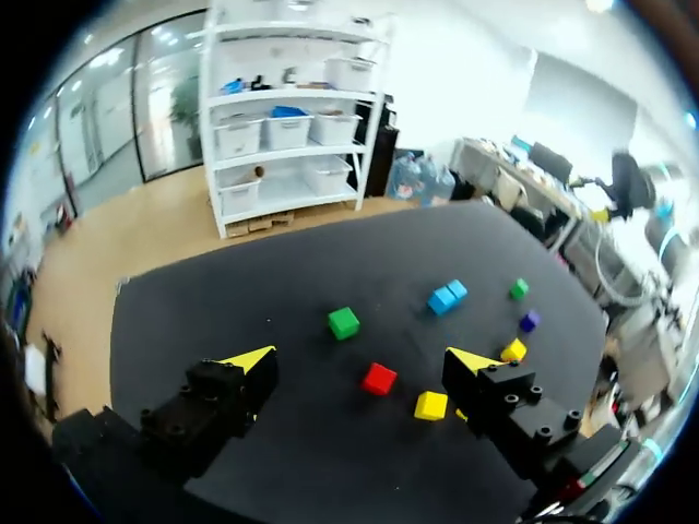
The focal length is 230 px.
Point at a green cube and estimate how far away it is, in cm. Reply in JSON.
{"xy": [343, 322], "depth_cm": 30.1}
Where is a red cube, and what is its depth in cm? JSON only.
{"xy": [379, 379], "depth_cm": 25.2}
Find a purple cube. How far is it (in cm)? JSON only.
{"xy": [530, 321], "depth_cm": 34.8}
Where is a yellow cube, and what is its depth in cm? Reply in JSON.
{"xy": [430, 408], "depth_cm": 22.8}
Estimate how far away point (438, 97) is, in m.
1.864
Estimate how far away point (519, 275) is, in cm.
48.9
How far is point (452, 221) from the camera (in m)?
0.611
